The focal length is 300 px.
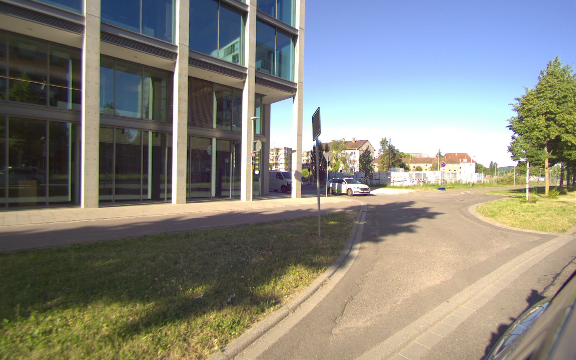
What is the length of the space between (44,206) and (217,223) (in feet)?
27.6

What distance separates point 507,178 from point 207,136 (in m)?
64.0

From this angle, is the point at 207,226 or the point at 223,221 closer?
the point at 207,226

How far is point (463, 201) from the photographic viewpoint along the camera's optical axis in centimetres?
1793

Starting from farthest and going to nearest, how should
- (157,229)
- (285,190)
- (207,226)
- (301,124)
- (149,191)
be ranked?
(285,190), (301,124), (149,191), (207,226), (157,229)

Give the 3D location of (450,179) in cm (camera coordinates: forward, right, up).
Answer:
(4137, 2305, -42)

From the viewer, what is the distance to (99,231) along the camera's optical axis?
784 cm

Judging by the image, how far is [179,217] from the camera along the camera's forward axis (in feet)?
34.0

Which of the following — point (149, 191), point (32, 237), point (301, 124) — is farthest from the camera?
point (301, 124)

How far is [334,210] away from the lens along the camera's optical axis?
44.9 ft

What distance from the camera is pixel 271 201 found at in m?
16.9

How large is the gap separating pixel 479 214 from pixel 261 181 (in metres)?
12.8

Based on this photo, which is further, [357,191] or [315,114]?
[357,191]

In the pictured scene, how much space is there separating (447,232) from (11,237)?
35.8ft

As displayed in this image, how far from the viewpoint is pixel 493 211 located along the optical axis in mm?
12779

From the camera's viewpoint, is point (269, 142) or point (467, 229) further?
point (269, 142)

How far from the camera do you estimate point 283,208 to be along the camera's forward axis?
557 inches

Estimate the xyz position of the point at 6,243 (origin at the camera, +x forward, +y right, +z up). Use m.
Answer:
(6.38, -5.95, -1.39)

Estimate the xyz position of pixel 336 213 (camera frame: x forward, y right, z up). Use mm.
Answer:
(12483, 2200, -1481)

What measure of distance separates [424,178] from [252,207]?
26.4 m

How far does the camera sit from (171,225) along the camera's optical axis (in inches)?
362

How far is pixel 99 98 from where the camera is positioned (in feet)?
39.7

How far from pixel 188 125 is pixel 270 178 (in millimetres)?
12196
